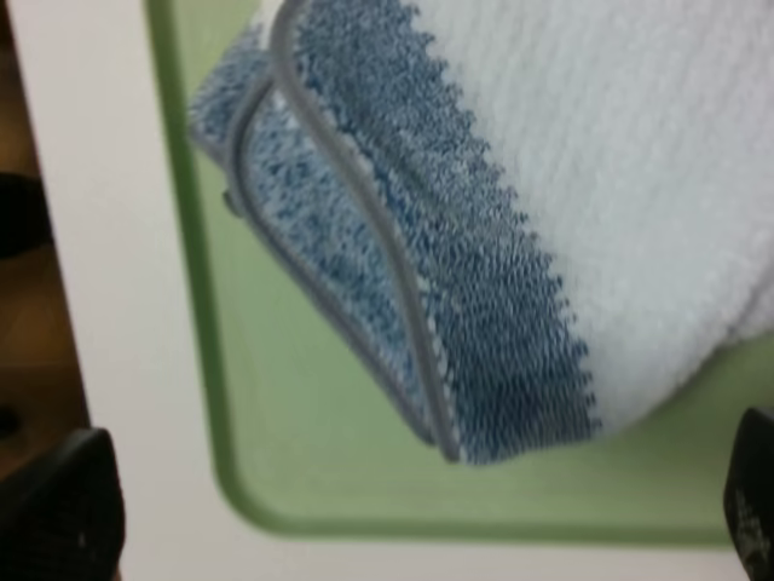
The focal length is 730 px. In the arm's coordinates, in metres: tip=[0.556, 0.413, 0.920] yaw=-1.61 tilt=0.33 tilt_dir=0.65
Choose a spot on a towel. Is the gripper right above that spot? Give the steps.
Towel: pixel (517, 194)
Going straight down, the gripper lands at: (478, 333)
Offset right in the image ≈ 0.011 m
Offset up in the image ≈ 0.044 m
Image right, in the arm's axes = (cos(yaw), sin(yaw)) = (cos(-1.61), sin(-1.61)) = (-0.039, -0.999)
Image up, in the arm's axes = (-sin(yaw), cos(yaw)) = (0.999, -0.039)
Move = offset right · image right + offset up · image up = 0.011 · (-0.039, -0.999) + 0.044 · (0.999, -0.039) = (0.044, -0.013) m
New position = tip + move = (0.556, 0.413) + (0.044, -0.013) = (0.600, 0.400) m
Length of the move = √(0.044² + (-0.013)²) = 0.046 m
Lined up (within 0.02 m)? 0.046 ≥ 0.02, so no
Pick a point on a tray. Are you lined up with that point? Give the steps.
Tray: pixel (316, 454)
Going straight down, the gripper lands at: (478, 333)
Offset right in the image ≈ -0.078 m
Offset up in the image ≈ -0.073 m
Image right, in the arm's axes = (cos(yaw), sin(yaw)) = (cos(-1.61), sin(-1.61)) = (-0.039, -0.999)
Image up, in the arm's axes = (-sin(yaw), cos(yaw)) = (0.999, -0.039)
Move = offset right · image right + offset up · image up = -0.078 · (-0.039, -0.999) + (-0.073) · (0.999, -0.039) = (-0.070, 0.081) m
New position = tip + move = (0.556, 0.413) + (-0.070, 0.081) = (0.486, 0.494) m
Length of the move = √((-0.070)² + 0.081²) = 0.107 m
Lined up (within 0.02 m)? 0.107 ≥ 0.02, so no
